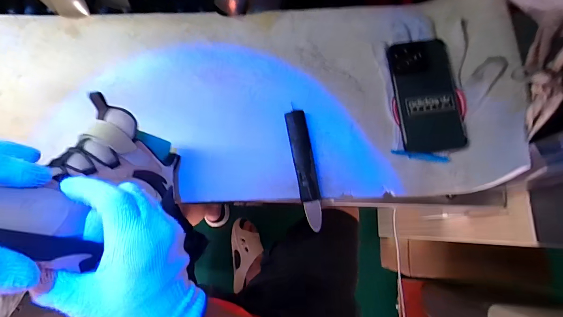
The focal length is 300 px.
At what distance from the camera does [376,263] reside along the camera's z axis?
3.563 ft

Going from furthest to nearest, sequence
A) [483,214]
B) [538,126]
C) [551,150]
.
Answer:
1. [483,214]
2. [551,150]
3. [538,126]

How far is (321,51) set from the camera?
46.5 centimetres

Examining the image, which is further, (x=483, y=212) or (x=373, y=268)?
(x=373, y=268)

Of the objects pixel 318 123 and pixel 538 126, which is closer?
pixel 538 126

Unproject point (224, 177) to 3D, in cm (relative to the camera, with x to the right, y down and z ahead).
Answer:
(-8.2, 2.8, 43.3)

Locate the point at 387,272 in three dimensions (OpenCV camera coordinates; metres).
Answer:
(0.370, 0.396, 1.047)

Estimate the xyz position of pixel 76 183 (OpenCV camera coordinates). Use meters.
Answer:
(-0.167, 0.021, 0.246)

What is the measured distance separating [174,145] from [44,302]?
0.812 feet

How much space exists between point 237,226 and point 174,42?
713mm

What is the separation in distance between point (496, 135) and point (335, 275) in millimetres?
365

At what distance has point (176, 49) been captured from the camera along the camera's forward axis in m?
0.477

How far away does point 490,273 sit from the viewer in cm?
81.8

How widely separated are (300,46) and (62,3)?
387mm

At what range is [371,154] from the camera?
1.403 ft

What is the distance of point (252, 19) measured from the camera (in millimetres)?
476

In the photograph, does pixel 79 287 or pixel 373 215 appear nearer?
pixel 79 287

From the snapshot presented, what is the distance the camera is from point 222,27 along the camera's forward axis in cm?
47.9

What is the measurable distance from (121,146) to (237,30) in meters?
0.262

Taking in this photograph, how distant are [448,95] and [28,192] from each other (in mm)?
475

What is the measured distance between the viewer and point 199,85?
0.464m

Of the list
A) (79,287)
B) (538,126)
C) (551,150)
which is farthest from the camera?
(551,150)

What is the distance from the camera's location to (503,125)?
1.182 ft
